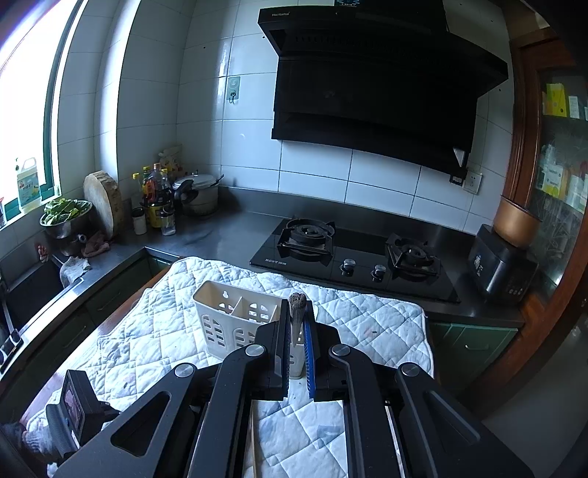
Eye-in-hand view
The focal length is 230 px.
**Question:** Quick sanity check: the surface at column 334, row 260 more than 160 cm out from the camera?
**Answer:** Nope.

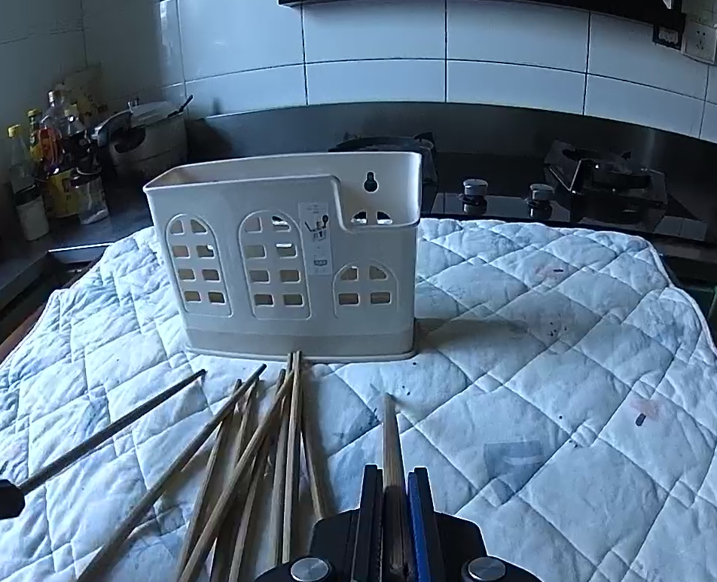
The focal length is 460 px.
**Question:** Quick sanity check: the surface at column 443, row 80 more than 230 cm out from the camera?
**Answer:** Nope.

